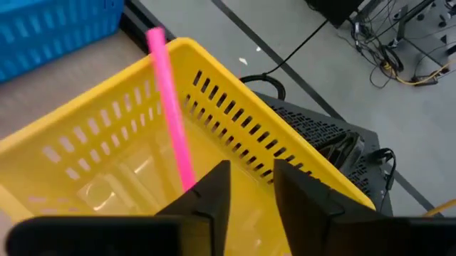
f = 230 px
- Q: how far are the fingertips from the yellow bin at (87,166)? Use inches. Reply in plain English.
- Distance from the claw tips to the yellow bin at (87,166) is estimated at 3.8 in.
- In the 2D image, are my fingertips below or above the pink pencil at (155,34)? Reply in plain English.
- In the 2D image, the fingertips are below the pink pencil at (155,34).
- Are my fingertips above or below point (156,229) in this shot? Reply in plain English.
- The fingertips appear above point (156,229) in the shot.
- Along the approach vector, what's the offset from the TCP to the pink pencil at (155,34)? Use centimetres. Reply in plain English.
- Looking down the gripper's axis, the fingertips are behind the pink pencil at (155,34) by 3.6 cm.
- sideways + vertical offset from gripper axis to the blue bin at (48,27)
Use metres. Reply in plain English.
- The alignment correction needed for the blue bin at (48,27) in gripper coordinates is 0.113 m to the left and 0.064 m up.
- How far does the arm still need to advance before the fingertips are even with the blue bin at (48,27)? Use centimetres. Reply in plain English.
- The along-axis distance from the fingertips to the blue bin at (48,27) works out to 4.5 cm.
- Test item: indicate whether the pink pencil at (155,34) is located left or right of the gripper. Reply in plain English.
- Relative to the gripper, the pink pencil at (155,34) is on the left.
